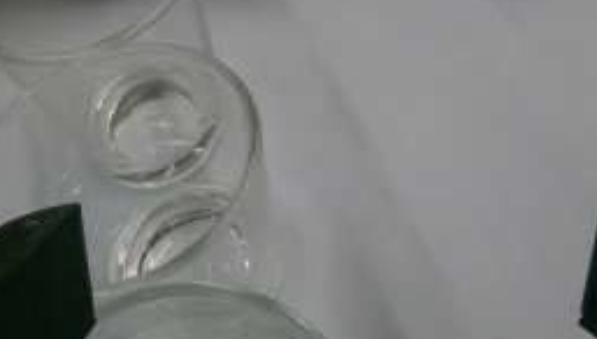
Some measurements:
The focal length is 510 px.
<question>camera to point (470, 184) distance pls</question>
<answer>8.0 in</answer>
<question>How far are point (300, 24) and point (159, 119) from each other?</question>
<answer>3.5 in</answer>
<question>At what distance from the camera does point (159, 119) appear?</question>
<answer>8.8 in</answer>
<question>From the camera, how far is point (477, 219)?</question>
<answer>7.7 in</answer>
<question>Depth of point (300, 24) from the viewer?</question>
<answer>10.3 in</answer>
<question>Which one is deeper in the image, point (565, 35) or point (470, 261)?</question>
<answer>point (565, 35)</answer>
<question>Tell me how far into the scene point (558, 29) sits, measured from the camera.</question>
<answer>9.5 in</answer>
